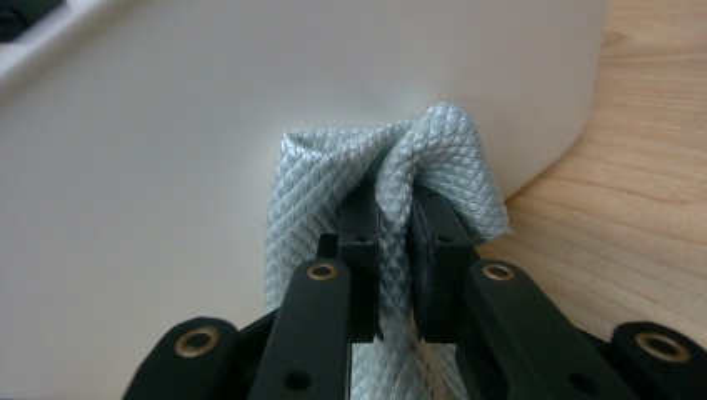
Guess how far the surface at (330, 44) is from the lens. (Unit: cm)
roughly 10 cm
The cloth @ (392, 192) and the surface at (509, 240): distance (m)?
roughly 0.09 m
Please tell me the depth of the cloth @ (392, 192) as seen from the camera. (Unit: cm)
roughly 9 cm
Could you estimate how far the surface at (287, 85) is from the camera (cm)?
roughly 10 cm
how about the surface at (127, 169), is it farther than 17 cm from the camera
no
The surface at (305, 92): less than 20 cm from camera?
yes
